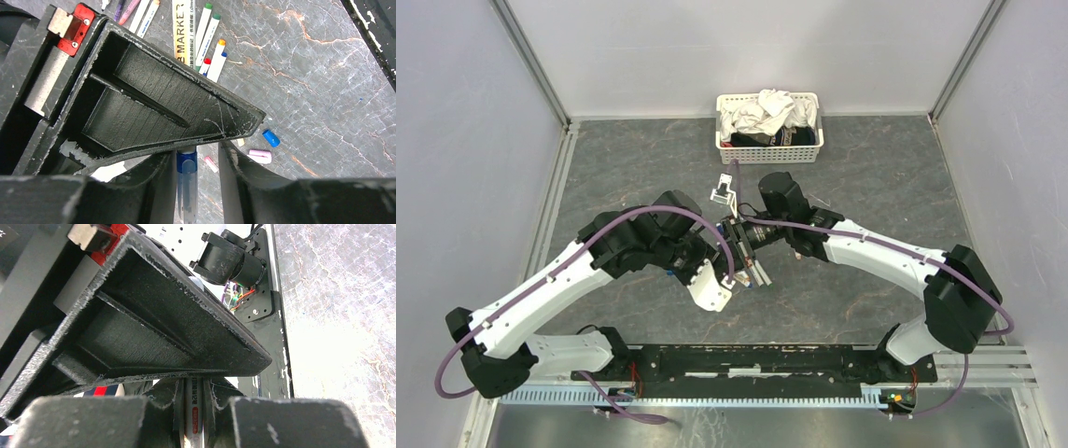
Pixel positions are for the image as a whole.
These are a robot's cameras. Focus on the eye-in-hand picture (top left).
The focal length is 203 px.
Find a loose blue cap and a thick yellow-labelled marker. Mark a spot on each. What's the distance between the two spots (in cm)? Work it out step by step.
Loose blue cap: pixel (271, 138), depth: about 35.3 cm
Thick yellow-labelled marker: pixel (180, 32), depth: about 9.4 cm
Difference in the image plane: about 15.7 cm
Depth difference = 35.3 - 9.4 = 25.9 cm
Total distance = sqrt(difference in the image plane^2 + depth difference^2) = sqrt(15.7^2 + 25.9^2) = 30.3 cm
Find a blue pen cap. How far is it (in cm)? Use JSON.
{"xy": [186, 170], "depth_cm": 11.3}
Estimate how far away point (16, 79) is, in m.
0.080
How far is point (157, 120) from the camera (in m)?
0.102
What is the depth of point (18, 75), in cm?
7.9
